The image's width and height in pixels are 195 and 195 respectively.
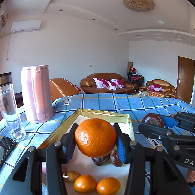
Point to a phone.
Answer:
(0, 154)

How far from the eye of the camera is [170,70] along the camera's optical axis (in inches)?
117.76

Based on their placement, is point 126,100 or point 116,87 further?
point 116,87

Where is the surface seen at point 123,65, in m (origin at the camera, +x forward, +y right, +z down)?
(4.154, 1.280, -1.568)

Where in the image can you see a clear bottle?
[9,105]

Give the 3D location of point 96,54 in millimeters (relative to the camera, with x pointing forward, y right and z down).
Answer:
(2977, -44, -1513)

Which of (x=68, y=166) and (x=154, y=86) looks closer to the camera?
(x=68, y=166)

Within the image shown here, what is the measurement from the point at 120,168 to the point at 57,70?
2551 millimetres

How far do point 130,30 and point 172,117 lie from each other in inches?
168.46

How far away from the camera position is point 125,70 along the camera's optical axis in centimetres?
434.0

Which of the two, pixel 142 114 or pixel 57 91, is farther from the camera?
pixel 57 91

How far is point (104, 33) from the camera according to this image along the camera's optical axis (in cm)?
296.7

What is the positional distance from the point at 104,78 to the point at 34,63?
220.1cm

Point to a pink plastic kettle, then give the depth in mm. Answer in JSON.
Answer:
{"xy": [36, 94], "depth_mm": 243}

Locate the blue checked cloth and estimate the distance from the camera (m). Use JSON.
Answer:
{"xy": [143, 103], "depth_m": 0.448}

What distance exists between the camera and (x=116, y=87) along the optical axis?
2.806 m

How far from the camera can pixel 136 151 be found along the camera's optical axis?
6.3 centimetres

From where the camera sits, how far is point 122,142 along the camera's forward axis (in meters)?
0.077

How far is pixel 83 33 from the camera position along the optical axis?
242.5cm

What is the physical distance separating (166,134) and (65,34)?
9.536 ft

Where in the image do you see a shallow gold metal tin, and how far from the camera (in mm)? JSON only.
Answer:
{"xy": [102, 112], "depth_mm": 327}

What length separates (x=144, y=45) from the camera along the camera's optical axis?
3584 millimetres

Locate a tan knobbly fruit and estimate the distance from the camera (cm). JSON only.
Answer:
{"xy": [73, 175], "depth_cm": 11.3}
